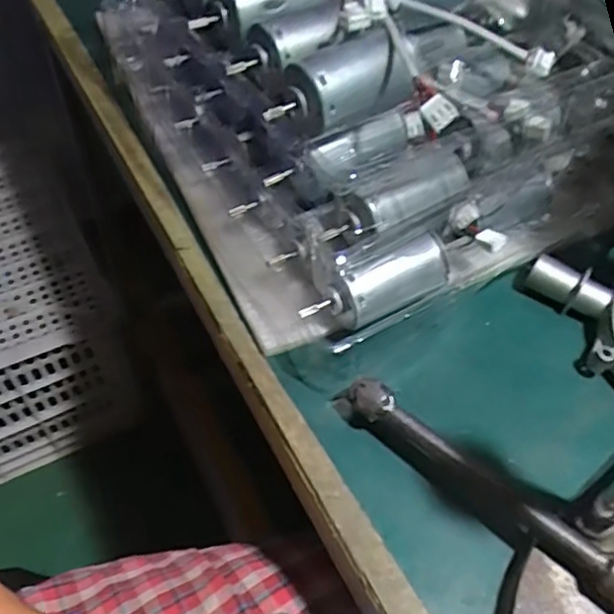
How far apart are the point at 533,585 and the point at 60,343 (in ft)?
2.270

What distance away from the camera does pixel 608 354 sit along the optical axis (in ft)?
1.191

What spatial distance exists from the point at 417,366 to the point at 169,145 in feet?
0.832

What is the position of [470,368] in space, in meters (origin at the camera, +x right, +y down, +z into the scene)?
(0.099, 0.037, 0.378)

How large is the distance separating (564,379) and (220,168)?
0.869ft

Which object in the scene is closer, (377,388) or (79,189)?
(377,388)

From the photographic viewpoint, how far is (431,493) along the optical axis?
33.1 centimetres

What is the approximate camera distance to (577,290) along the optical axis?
1.282ft

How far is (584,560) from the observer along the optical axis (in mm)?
284

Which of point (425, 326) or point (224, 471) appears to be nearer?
point (425, 326)

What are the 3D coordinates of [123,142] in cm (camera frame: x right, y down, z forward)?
(-13.8, -12.4, 47.1)

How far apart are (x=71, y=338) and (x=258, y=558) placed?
524mm

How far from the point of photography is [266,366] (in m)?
0.369

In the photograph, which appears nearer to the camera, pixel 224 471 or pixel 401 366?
pixel 401 366

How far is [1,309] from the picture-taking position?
33.05 inches

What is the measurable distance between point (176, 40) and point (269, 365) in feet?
0.753

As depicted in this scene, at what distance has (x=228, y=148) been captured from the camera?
0.423 meters

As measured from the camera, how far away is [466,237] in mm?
397

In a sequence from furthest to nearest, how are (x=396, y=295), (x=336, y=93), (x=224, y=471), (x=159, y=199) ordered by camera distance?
1. (x=224, y=471)
2. (x=159, y=199)
3. (x=396, y=295)
4. (x=336, y=93)

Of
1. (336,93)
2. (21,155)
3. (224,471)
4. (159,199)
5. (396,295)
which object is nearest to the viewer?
(336,93)

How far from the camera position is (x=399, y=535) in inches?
12.43

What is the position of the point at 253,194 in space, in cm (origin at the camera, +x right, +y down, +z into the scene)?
(-3.5, -7.3, 40.4)

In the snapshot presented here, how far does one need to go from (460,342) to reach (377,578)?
0.501ft
